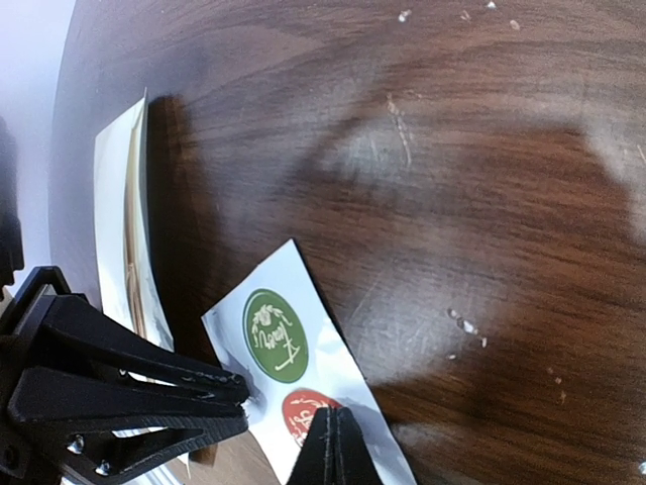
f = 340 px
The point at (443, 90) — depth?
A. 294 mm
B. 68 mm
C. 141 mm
B
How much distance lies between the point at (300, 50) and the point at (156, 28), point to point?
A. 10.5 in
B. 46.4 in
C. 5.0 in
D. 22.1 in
C
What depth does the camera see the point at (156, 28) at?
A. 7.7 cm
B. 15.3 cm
B
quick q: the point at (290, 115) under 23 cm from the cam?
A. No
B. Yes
B
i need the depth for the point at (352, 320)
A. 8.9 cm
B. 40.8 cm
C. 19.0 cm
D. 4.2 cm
A
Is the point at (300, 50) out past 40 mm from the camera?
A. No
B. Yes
B
